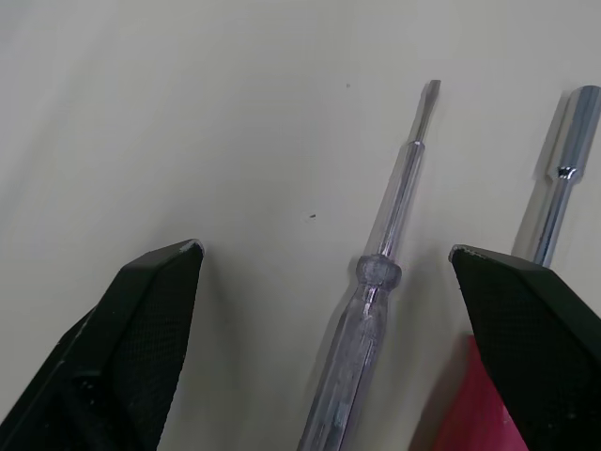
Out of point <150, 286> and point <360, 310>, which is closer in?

point <150, 286>

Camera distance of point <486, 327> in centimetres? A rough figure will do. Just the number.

8

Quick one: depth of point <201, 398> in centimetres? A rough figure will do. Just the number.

9

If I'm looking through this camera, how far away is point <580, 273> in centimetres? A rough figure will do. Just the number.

11

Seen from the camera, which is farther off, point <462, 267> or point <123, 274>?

point <462, 267>

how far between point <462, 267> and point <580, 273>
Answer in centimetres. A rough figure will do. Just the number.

4

